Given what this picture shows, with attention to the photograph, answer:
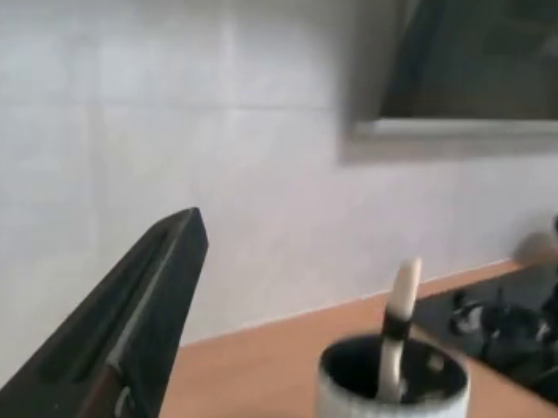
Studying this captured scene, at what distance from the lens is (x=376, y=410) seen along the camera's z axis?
0.413 metres

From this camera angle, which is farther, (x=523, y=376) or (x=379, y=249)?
(x=379, y=249)

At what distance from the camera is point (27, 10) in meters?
0.688

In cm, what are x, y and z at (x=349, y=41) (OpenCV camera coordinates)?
(12.6, -29.0, 91.7)

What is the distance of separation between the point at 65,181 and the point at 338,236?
496 millimetres

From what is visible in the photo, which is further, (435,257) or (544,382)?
(435,257)

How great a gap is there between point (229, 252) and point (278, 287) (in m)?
0.131

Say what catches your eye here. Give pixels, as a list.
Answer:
- handle (398,326)

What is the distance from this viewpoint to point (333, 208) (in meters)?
1.005

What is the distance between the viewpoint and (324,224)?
100.4 cm

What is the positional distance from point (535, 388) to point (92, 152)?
748 millimetres

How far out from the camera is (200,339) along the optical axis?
884 mm

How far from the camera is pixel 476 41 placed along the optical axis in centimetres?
82.0

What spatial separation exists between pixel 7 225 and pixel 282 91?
445 mm

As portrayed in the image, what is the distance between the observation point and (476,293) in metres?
1.081

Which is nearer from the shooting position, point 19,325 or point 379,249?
point 19,325

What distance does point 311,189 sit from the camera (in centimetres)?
96.6

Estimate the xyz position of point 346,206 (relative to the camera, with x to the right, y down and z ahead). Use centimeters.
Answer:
(13.5, -0.4, 102.0)
